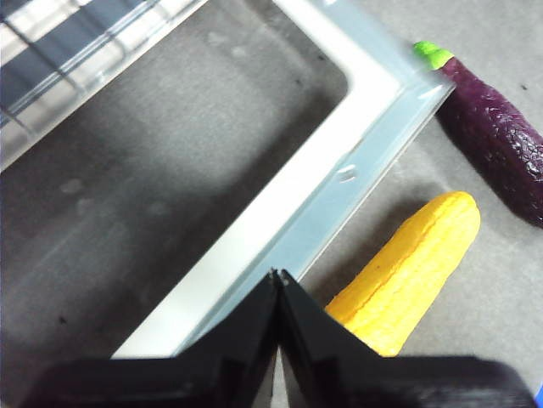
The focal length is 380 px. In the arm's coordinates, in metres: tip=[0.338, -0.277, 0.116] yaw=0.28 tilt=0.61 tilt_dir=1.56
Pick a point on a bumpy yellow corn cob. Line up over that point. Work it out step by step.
Bumpy yellow corn cob: at (383, 303)
Where the gripper would land: (245, 296)
Gap right in the picture ≈ 0.069 m
Gap up in the picture ≈ -0.004 m
Picture right, in the arm's axes = (cos(yaw), sin(yaw)) = (cos(0.28), sin(0.28)) = (0.961, 0.276)
Picture up, in the arm's axes = (-sin(yaw), cos(yaw)) = (-0.276, 0.961)
Move = gap right × picture right + gap up × picture up = 0.069 × (0.961, 0.276) + (-0.004) × (-0.276, 0.961) = (0.067, 0.015) m
Goal = tip + move = (0.338, -0.277) + (0.067, 0.015) = (0.405, -0.262) m
Length of the move = √(0.067² + 0.015²) = 0.069 m
Lined up before moving (within 0.02 m)? 0.069 ≥ 0.02, so no
